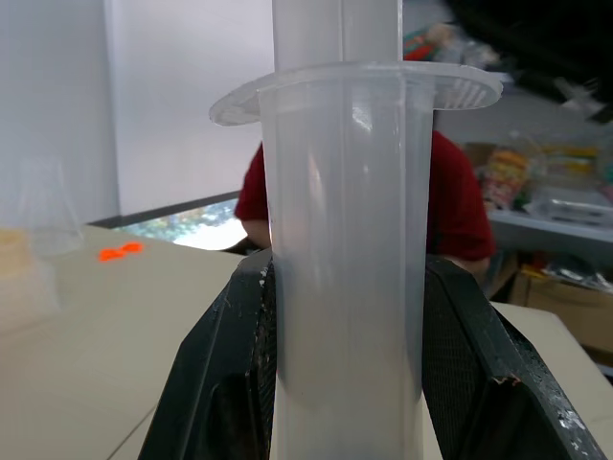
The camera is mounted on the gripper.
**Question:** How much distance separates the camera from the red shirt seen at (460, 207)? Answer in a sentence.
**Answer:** In camera coordinates, the red shirt seen at (460, 207) has a depth of 85.6 centimetres.

